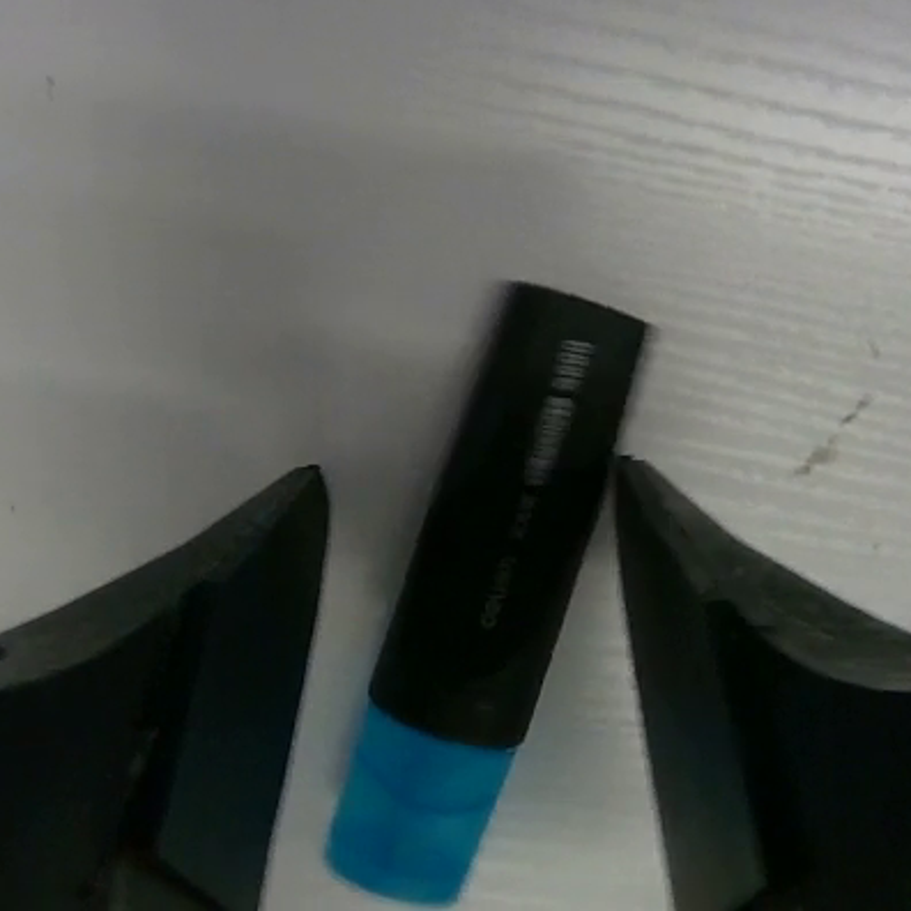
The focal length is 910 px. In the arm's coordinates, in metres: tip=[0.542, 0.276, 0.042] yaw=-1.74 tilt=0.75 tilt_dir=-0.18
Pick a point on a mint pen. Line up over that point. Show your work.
Mint pen: at (521, 491)
Spot straight below the gripper: (469, 483)
Error right in the picture ≈ 0.008 m
Error up in the picture ≈ 0.000 m
Picture right, in the arm's axes = (cos(yaw), sin(yaw)) = (cos(-1.74), sin(-1.74)) = (-0.168, -0.986)
Picture up, in the arm's axes = (-sin(yaw), cos(yaw)) = (0.986, -0.168)
Move = error right × picture right + error up × picture up = 0.008 × (-0.168, -0.986) + 0.000 × (0.986, -0.168) = (-0.001, -0.008) m
New position = tip + move = (0.542, 0.276) + (-0.001, -0.008) = (0.541, 0.268) m
Length of the move = √((-0.001)² + (-0.008)²) = 0.008 m
Already lined up (within 0.02 m)? 0.008 < 0.02, so yes
